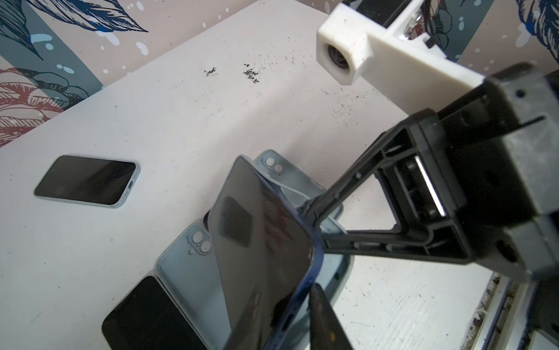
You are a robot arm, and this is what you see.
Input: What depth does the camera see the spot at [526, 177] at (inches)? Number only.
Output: 3
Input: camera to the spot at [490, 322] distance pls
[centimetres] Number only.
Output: 24
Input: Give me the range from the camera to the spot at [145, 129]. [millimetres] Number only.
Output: 402
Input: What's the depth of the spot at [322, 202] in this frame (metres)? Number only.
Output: 0.12
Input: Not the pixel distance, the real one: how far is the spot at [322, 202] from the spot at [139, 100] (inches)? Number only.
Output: 19
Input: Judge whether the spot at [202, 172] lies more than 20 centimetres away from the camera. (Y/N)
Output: Y.
